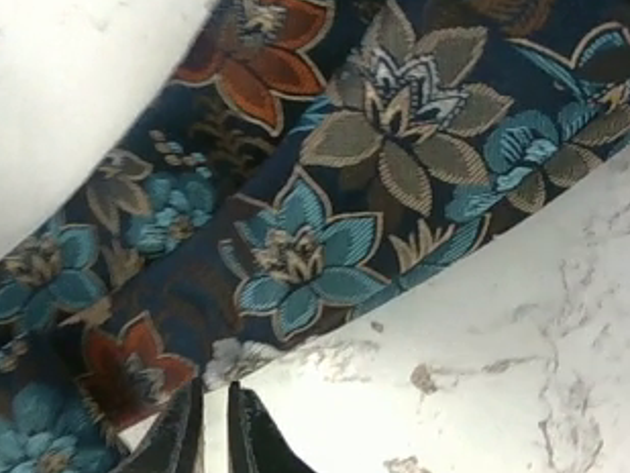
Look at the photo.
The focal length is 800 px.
How far does the camera sit from pixel (337, 335)? [centimeters] Round it. Use a full sentence. Answer: From where the picture was taken, pixel (337, 335) is about 17 cm away.
Of pixel (9, 47) and pixel (482, 266), which is a longer way from the camera? Use a full sentence. Answer: Of pixel (9, 47) and pixel (482, 266), the one with the larger depth is pixel (9, 47).
Give the depth of pixel (580, 296) relative to the camera. [centimeters] Round it. Use a full sentence. Answer: From the look of it, pixel (580, 296) is 15 cm from the camera.
